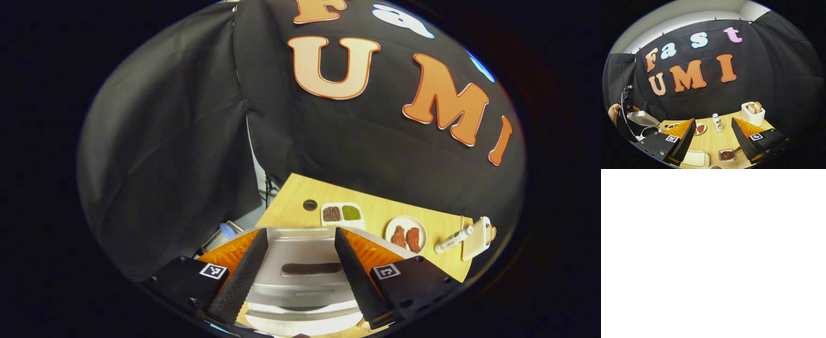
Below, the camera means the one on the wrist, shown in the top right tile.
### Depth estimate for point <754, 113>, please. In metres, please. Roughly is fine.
0.39 m.

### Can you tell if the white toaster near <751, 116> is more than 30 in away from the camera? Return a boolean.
False

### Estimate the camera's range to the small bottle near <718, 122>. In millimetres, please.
456 mm.

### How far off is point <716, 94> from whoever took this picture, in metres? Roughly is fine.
0.78 m.

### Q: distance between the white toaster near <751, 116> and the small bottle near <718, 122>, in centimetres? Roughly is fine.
23 cm.

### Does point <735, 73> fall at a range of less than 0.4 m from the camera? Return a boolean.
False

